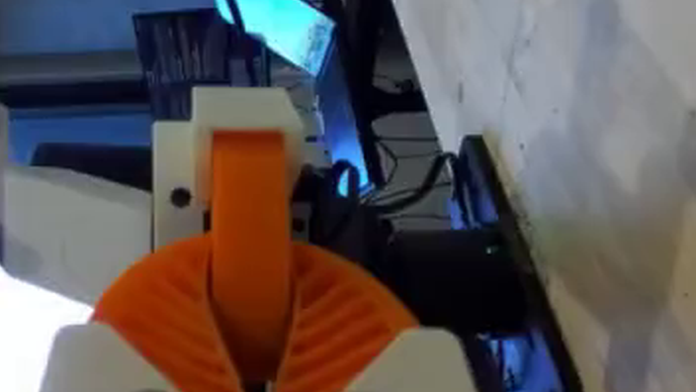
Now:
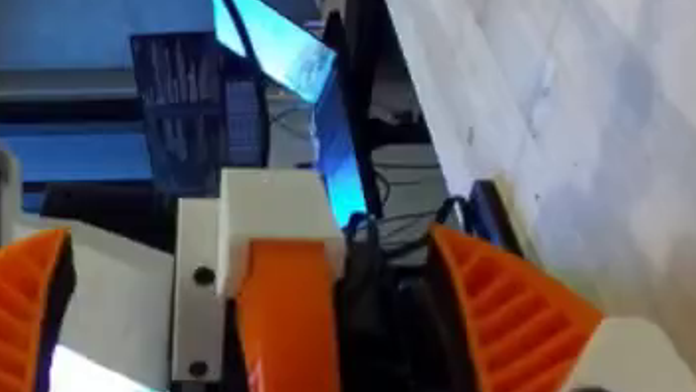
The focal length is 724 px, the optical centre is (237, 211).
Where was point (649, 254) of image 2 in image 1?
[621, 187]
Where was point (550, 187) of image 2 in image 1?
[532, 134]
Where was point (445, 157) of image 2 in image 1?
[438, 117]
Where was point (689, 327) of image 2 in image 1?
[657, 255]
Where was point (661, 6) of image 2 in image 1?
out of view
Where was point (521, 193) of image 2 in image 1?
[506, 143]
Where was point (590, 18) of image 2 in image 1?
out of view
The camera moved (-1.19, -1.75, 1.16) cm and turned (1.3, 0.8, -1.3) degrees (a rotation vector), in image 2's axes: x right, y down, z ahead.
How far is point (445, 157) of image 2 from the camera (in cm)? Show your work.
In image 1: (438, 117)
Lens distortion: small
With the camera's turn undone = (438, 117) rotated by (-1.3, -0.8, 1.3) degrees = (429, 138)
Parallax in y = 138 - 157 = -19 px
Pixels from centre = 138 - 211 = -73 px
Depth = (focal length · move down - pixels from centre · move ahead) / parallax = (724 · (-1.75) - (-73) · 1.16) / (-19) = (-1267 - (-84.68)) / (-19) = -1182.32 / (-19) = 62.2 cm
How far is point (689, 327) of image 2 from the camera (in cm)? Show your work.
In image 1: (657, 255)
Lens distortion: small
With the camera's turn undone = (657, 255) rotated by (-1.3, -0.8, 1.3) degrees = (643, 280)
Parallax in y = 280 - 327 = -47 px
Pixels from centre = 280 - 211 = 69 px
Depth = (focal length · move down - pixels from centre · move ahead) / parallax = (724 · (-1.75) - 69 · 1.16) / (-47) = (-1267 - 80.04) / (-47) = -1347.04 / (-47) = 28.7 cm
